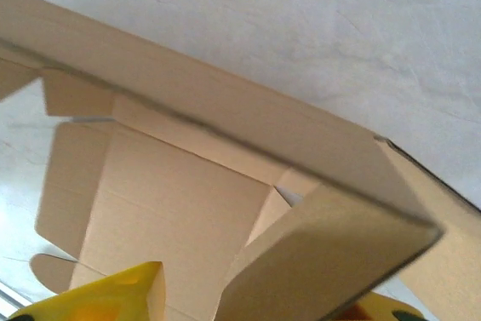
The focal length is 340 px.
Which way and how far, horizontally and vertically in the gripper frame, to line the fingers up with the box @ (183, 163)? 2.0cm to the left, 5.7cm down
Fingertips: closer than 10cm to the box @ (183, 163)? Nope
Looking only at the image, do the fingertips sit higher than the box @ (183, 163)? Nope
